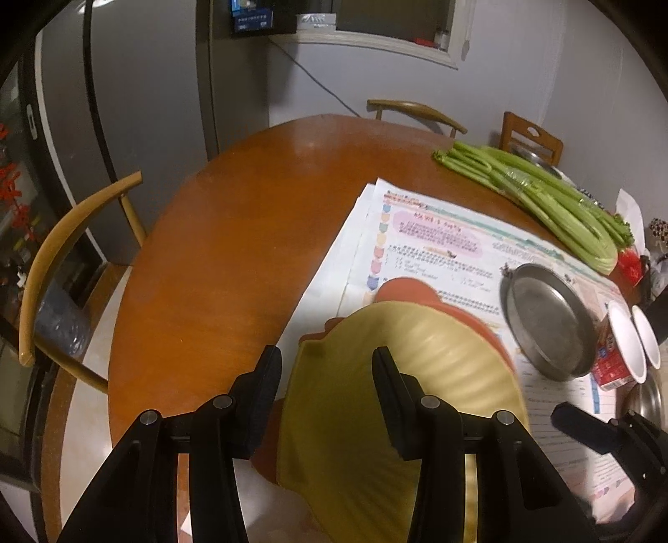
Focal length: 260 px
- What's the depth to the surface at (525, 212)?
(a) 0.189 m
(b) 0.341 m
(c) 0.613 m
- b
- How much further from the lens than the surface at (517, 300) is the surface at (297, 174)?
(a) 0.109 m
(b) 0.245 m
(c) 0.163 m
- a
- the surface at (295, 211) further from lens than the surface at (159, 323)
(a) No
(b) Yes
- b
